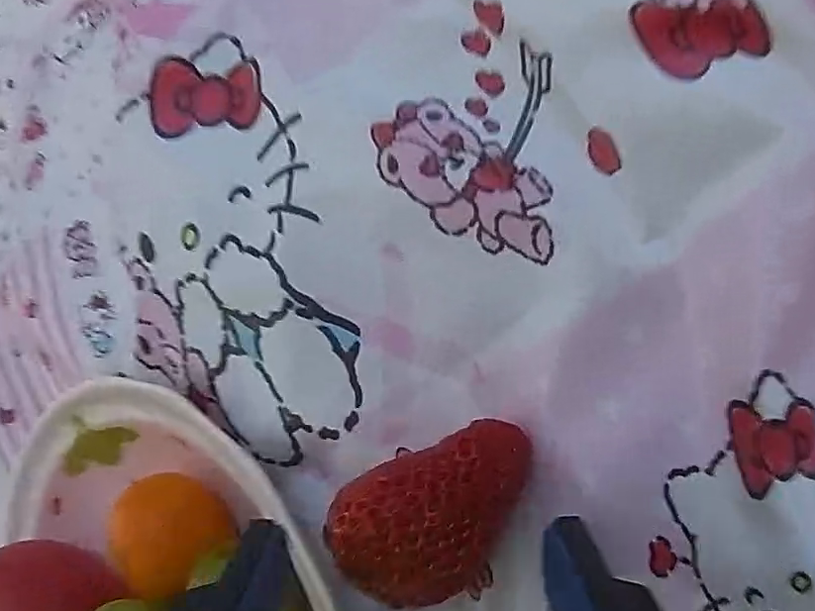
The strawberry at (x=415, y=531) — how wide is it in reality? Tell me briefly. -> The strawberry at (x=415, y=531): about 3.2 centimetres.
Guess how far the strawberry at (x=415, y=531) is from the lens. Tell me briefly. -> Looks like 12.1 centimetres.
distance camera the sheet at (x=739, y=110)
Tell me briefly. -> Depth: 9.9 centimetres.
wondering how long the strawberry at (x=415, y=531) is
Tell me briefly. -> Roughly 4.5 centimetres at its longest.
